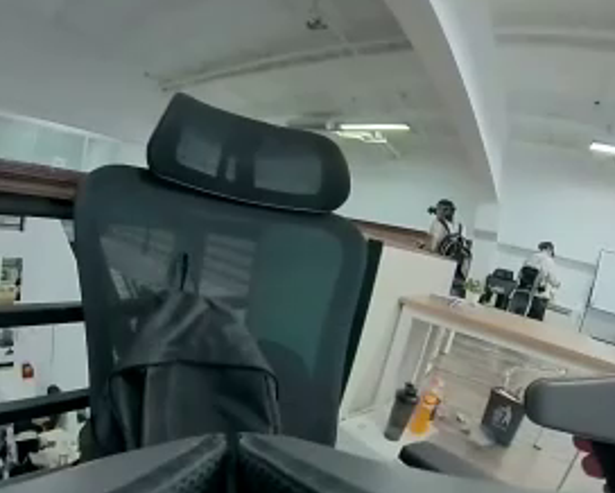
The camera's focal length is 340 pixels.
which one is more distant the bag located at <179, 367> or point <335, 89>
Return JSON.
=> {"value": "point <335, 89>"}
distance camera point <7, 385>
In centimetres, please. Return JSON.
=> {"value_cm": 304}
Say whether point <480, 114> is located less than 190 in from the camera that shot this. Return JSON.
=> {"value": true}
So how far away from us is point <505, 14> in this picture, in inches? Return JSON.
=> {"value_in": 113}
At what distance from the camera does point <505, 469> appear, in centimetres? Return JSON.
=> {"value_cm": 161}
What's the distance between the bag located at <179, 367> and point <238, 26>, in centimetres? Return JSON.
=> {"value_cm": 455}
